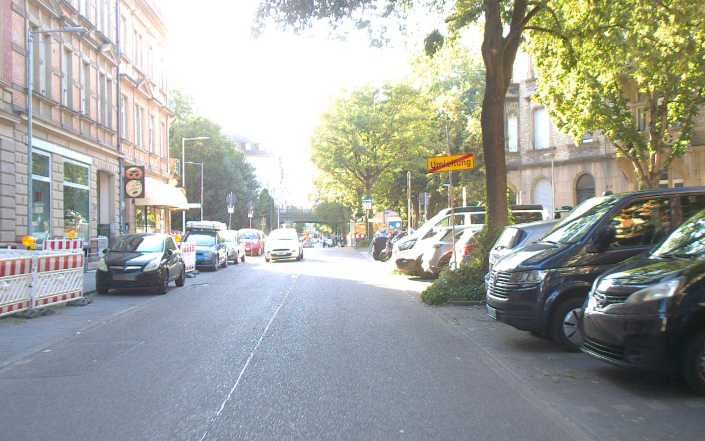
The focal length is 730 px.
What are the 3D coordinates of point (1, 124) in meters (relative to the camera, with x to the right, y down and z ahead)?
(-10.11, -2.63, 21.02)

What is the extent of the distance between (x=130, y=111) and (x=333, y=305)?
23.3 meters

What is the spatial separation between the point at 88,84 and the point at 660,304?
26.6 metres

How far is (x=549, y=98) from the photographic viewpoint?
97.3ft

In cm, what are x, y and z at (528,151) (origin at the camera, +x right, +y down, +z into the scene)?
(978, -363, 4050)

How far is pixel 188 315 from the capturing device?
13.7m

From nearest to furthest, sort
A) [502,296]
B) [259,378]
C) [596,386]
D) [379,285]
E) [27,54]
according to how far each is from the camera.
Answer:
1. [596,386]
2. [259,378]
3. [502,296]
4. [379,285]
5. [27,54]

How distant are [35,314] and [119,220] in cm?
1972

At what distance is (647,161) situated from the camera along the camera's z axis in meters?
34.7

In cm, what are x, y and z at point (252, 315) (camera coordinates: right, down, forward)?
(-179, 162, 1300)

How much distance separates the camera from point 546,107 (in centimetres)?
3328

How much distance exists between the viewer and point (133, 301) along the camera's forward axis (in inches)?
652

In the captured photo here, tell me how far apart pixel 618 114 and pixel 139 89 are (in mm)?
22106

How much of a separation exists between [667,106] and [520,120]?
11.9m

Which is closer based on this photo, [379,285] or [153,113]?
[379,285]

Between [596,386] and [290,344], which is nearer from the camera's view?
[596,386]

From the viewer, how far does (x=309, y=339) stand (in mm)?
10324

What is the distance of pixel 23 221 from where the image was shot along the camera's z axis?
22371mm

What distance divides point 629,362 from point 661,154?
26.1 metres

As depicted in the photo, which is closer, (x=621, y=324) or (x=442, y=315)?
(x=621, y=324)

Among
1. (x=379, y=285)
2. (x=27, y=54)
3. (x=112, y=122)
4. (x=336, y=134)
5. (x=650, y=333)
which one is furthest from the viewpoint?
(x=336, y=134)

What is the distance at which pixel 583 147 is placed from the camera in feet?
124

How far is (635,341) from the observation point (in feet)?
22.2
